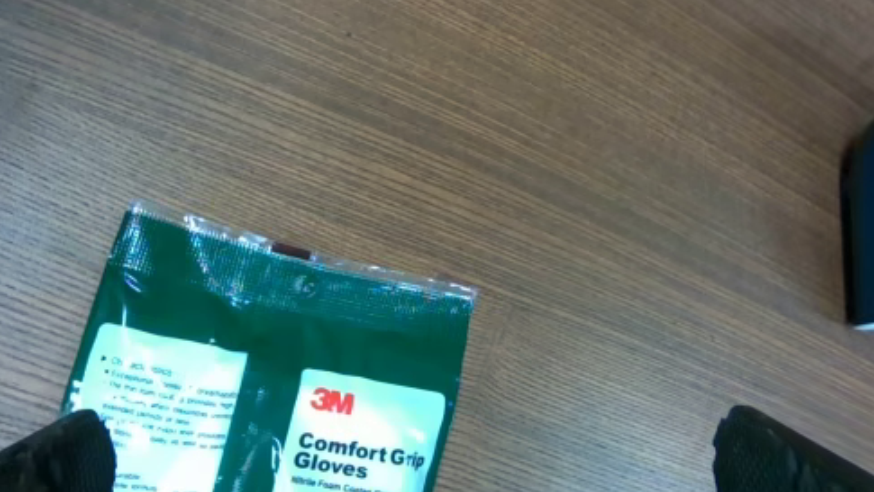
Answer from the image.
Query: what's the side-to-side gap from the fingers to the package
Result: 0.054 meters left
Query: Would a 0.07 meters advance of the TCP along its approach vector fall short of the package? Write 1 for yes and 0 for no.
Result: 1
